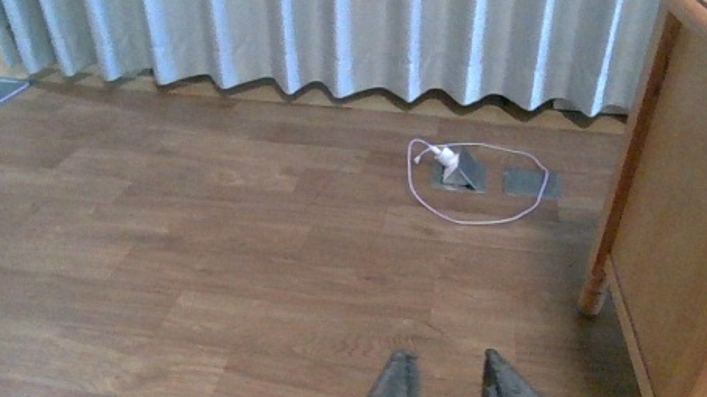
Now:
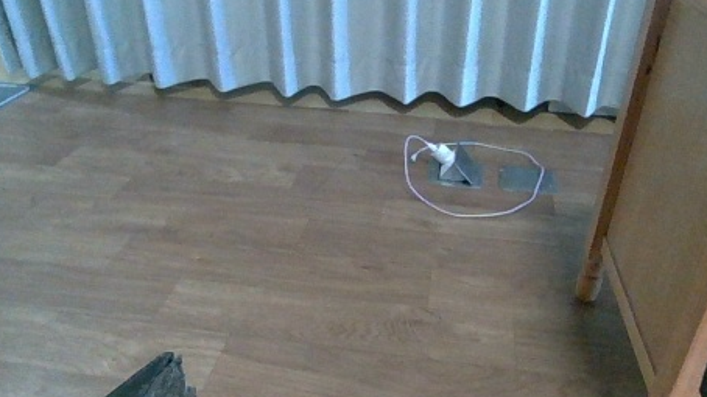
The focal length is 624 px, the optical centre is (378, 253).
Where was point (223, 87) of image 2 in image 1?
[225, 84]
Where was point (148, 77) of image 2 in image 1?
[149, 72]
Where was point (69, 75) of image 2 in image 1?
[69, 71]
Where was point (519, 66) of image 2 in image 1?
[524, 65]
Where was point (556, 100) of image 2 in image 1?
[561, 98]
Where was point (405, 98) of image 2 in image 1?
[409, 96]
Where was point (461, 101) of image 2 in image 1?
[465, 100]
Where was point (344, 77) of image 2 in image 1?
[348, 73]
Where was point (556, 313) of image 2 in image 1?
[559, 328]
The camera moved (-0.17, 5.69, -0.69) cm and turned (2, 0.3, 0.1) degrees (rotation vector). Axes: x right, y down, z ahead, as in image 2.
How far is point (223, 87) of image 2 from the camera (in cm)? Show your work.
Match in image 1: (225, 84)
Lens distortion: small
With the camera's turn undone = (225, 84) rotated by (-2, -0.3, -0.1) degrees = (223, 107)
Disparity in y = 107 - 87 = 20 px
Pixels from centre = 107 - 253 = -146 px
Depth = (focal length * move down - pixels from centre * move ahead) / disparity = (624 * 5.69 - (-146) * (-0.69)) / 20 = (3550.56 - 100.74) / 20 = 3449.82 / 20 = 172.5 cm
